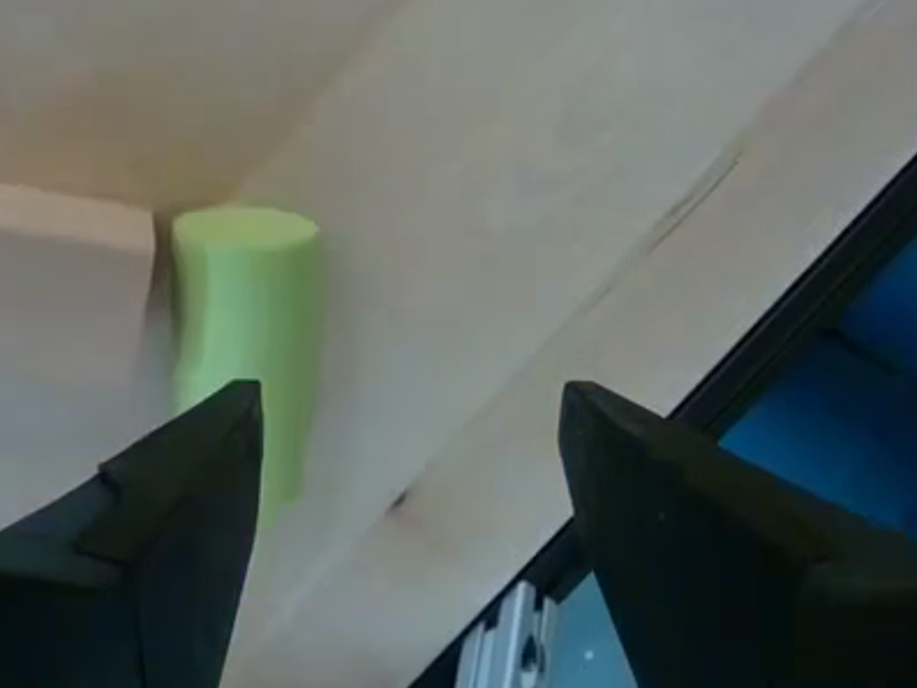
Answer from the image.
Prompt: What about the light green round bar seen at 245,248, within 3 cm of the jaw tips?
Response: No

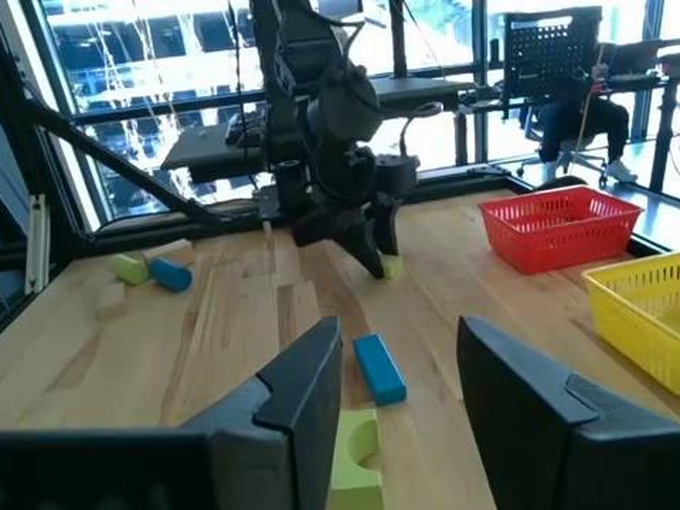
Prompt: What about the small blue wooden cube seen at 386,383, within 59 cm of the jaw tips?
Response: Yes

